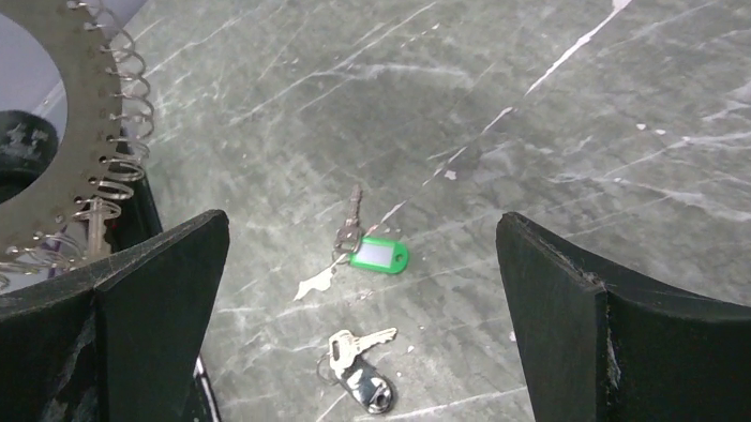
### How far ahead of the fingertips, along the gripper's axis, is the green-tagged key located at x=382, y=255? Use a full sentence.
The forward offset of the green-tagged key located at x=382, y=255 from the gripper's fingertips along the gripper's pointing direction is 3.2 in.

